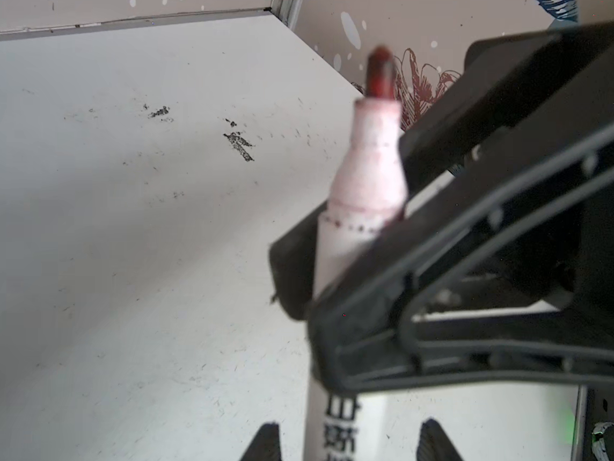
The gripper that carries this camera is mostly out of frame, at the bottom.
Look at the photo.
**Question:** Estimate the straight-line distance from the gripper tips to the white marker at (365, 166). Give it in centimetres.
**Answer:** 6.8 centimetres

